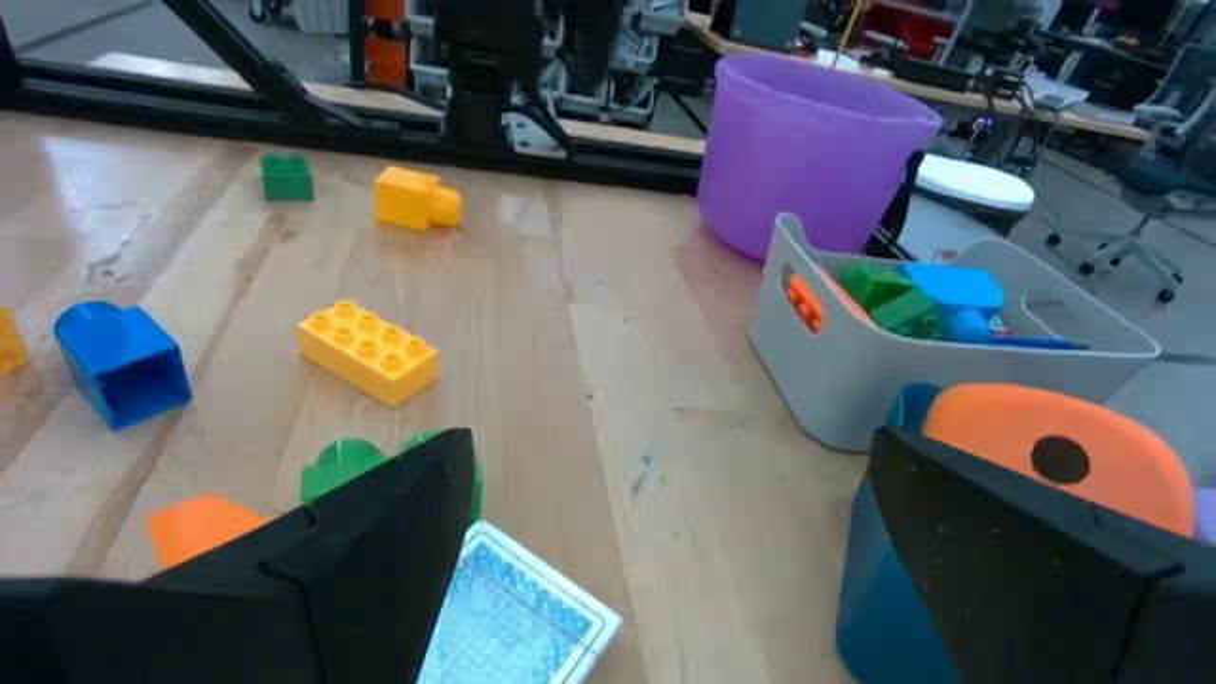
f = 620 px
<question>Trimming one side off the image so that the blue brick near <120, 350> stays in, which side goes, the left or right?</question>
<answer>Right</answer>
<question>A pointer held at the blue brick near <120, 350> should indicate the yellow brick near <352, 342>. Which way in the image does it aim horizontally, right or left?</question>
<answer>Right</answer>
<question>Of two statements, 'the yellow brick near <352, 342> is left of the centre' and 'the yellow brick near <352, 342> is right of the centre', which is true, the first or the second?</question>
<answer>The first</answer>
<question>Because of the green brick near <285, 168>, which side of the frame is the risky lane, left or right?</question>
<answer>Left</answer>
